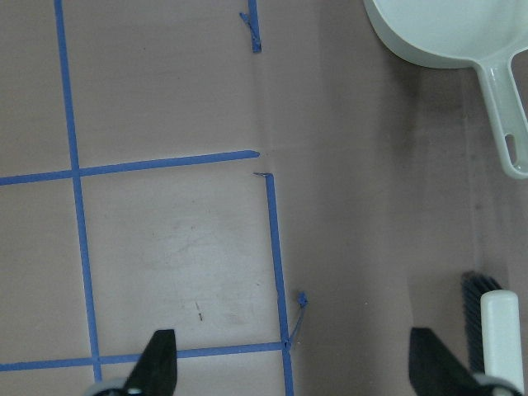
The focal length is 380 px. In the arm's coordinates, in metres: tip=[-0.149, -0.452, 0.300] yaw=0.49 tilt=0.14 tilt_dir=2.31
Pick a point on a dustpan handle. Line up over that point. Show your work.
Dustpan handle: pixel (506, 115)
Where the gripper would land: (287, 251)
Error right in the picture ≈ 0.220 m
Error up in the picture ≈ 0.141 m
Picture right, in the arm's axes = (cos(yaw), sin(yaw)) = (cos(0.49), sin(0.49)) = (0.882, 0.471)
Picture up, in the arm's axes = (-sin(yaw), cos(yaw)) = (-0.471, 0.882)
Move = error right × picture right + error up × picture up = 0.220 × (0.882, 0.471) + 0.141 × (-0.471, 0.882) = (0.128, 0.228) m
Target = tip + move = (-0.149, -0.452) + (0.128, 0.228) = (-0.021, -0.224) m
Length of the move = √(0.128² + 0.228²) = 0.261 m
Already lined up (within 0.02 m)? 0.261 ≥ 0.02, so no
